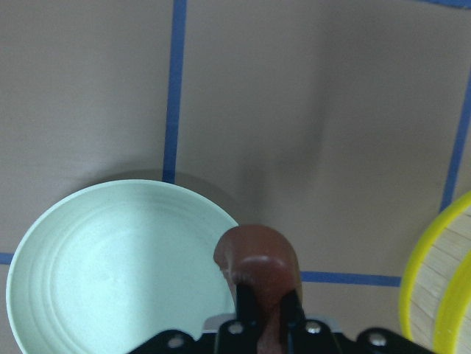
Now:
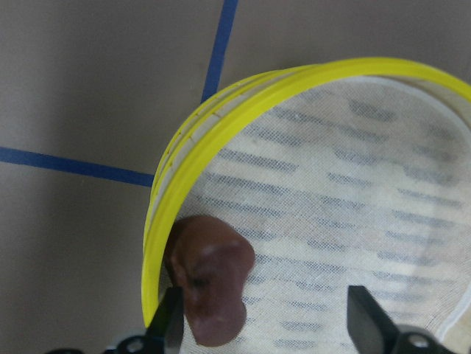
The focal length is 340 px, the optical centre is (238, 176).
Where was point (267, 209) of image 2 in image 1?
out of view
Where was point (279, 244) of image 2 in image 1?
out of view
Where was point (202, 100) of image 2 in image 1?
[439, 211]
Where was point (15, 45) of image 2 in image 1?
[301, 193]
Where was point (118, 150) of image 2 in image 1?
[373, 260]
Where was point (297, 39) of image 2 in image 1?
out of view
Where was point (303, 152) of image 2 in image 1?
out of view
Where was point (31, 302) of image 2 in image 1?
out of view
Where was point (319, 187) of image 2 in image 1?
out of view
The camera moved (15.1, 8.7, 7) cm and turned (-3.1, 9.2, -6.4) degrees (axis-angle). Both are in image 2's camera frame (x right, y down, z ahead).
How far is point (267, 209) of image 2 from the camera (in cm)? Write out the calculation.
Match in image 1: out of view, so can't triangulate
Depth by eye ≈ 19.3 cm
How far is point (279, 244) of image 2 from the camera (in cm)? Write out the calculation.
Match in image 1: out of view, so can't triangulate
Depth by eye ≈ 20.0 cm
